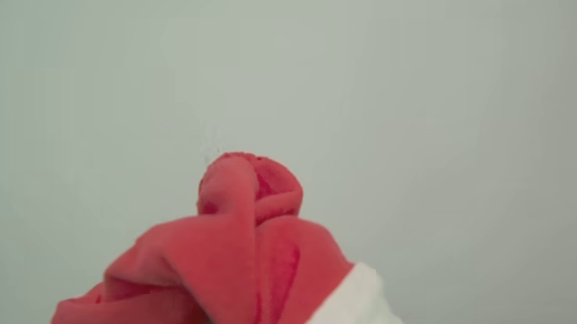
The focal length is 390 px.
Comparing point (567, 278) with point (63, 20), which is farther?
point (567, 278)

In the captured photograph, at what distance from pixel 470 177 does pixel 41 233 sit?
0.655 m

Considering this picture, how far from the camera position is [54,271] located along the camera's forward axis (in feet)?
1.821

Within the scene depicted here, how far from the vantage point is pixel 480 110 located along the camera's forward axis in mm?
588

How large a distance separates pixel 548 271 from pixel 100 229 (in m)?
0.724

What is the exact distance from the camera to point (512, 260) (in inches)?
24.20

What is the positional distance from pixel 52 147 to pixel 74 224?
116mm

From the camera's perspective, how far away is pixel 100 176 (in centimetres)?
55.0

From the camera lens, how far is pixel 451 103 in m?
0.584

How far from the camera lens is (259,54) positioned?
21.94 inches

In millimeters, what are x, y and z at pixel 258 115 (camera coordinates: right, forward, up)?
(-43, 564, 65)

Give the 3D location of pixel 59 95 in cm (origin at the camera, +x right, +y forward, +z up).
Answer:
(-31.7, 53.8, 9.2)

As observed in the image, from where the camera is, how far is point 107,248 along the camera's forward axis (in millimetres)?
559

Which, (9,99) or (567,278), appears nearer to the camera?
(9,99)

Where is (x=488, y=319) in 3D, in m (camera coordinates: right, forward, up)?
(0.342, 0.624, -0.266)

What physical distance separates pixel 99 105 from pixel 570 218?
0.740 metres

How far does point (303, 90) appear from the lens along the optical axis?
56.6 centimetres

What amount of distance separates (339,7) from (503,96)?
27.1 centimetres

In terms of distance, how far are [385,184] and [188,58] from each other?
0.333 metres

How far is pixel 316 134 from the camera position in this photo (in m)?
0.572

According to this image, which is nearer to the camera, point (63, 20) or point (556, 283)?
point (63, 20)
